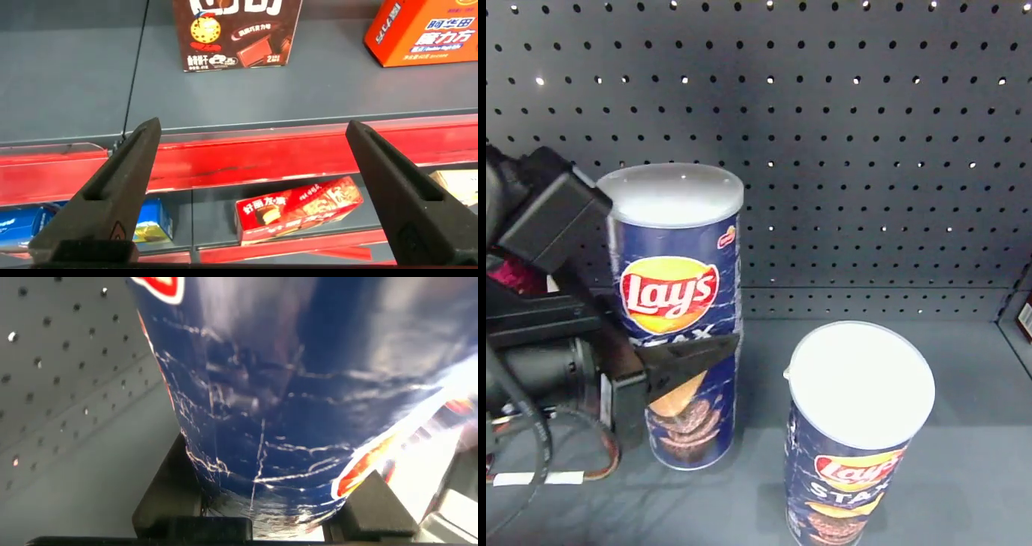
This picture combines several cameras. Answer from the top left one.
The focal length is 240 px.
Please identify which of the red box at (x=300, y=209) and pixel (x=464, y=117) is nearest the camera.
pixel (x=464, y=117)
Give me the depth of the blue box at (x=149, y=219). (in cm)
42.9 cm
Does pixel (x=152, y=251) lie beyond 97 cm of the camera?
no
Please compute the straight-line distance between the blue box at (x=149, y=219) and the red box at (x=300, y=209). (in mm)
272 mm
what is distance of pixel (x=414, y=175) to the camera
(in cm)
8.6 cm
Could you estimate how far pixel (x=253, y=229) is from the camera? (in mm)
440 mm
